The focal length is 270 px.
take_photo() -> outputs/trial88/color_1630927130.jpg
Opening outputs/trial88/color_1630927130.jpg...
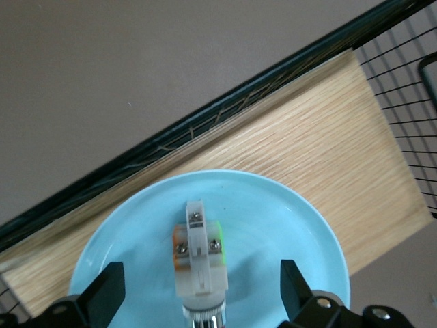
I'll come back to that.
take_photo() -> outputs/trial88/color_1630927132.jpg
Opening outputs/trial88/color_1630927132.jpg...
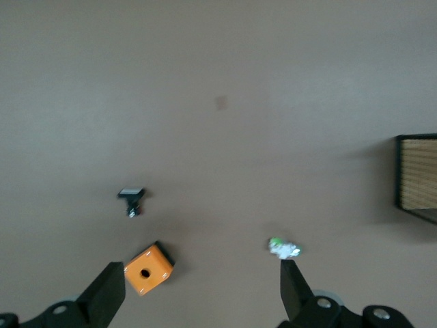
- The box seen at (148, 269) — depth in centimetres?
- 55.5 centimeters
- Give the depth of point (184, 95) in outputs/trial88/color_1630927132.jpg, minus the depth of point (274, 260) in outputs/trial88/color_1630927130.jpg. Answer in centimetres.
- 38.2 centimeters
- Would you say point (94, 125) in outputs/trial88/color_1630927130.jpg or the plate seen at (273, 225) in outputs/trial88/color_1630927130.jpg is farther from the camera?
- Point (94, 125) in outputs/trial88/color_1630927130.jpg
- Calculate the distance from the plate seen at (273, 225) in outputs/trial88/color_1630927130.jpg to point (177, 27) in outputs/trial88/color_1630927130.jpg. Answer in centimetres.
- 27.5 centimeters
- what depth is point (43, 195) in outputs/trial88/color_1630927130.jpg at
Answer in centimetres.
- 32.3 centimeters
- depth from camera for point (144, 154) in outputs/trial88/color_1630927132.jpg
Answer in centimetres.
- 59.2 centimeters
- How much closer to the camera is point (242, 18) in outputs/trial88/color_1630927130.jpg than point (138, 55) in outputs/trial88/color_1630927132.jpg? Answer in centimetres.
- 22.9 centimeters
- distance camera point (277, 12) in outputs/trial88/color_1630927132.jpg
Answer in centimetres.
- 54.2 centimeters
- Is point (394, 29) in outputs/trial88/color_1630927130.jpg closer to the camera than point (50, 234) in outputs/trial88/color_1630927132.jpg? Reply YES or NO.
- YES
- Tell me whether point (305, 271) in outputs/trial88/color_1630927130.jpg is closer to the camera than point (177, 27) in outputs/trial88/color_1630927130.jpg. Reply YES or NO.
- YES
